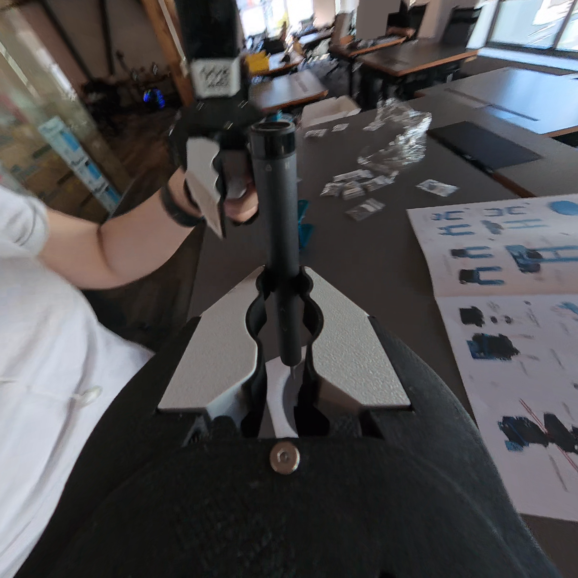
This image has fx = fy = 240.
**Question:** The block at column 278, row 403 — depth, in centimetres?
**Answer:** 26.1 cm

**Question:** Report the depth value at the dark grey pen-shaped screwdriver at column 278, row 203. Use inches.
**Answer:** 3.9 in

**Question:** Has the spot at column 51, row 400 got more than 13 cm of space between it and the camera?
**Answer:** yep

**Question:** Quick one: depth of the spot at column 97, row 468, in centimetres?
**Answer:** 5.2 cm

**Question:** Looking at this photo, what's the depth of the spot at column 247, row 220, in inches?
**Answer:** 11.8 in

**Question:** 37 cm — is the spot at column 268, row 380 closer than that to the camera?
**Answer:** yep

